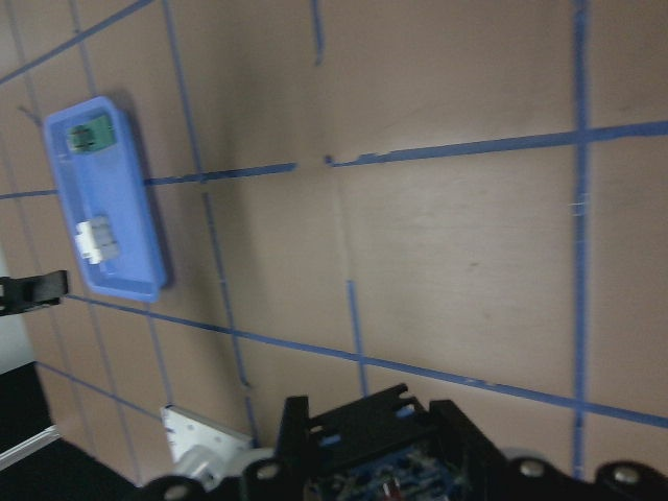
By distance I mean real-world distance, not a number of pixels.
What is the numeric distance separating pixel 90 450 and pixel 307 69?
1260 millimetres

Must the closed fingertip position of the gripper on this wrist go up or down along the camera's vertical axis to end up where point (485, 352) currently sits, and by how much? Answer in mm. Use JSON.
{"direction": "down", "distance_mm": 44}

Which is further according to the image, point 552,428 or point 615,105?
point 552,428

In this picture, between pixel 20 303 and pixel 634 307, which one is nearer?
pixel 634 307

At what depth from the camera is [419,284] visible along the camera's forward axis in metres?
0.509

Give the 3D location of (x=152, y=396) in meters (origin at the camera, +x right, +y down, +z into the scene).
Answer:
(-0.370, 0.294, 0.980)

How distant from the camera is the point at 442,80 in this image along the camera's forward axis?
0.429 m

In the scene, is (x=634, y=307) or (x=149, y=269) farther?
(x=149, y=269)

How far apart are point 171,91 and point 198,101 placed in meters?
0.058

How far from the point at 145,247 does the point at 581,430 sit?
0.644 m

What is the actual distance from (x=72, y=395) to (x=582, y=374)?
4.185 ft

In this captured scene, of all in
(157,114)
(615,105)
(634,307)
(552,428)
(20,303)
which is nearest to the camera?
(615,105)

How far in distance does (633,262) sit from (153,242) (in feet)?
2.161

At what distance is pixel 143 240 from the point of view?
76.9 centimetres

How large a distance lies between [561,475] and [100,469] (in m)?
1.628

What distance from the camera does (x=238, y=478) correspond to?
110 millimetres

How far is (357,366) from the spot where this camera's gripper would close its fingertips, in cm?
44.9

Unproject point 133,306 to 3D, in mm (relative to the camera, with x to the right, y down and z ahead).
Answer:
(-386, 106, 924)

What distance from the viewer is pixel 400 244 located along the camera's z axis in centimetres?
50.8

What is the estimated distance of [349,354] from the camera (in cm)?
60.4

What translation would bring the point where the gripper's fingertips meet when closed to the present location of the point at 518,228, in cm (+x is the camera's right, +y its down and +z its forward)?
(14.8, -7.7, 26.6)

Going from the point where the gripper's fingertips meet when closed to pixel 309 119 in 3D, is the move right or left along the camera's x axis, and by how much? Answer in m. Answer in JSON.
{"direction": "left", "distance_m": 0.041}

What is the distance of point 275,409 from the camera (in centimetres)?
73.5

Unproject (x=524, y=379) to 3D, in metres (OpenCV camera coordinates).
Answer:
(0.181, 0.124, 0.466)

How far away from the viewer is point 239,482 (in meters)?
0.108

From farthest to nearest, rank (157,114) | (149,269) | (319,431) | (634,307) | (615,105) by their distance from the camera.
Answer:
(149,269)
(157,114)
(634,307)
(615,105)
(319,431)

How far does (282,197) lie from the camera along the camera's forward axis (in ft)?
1.946
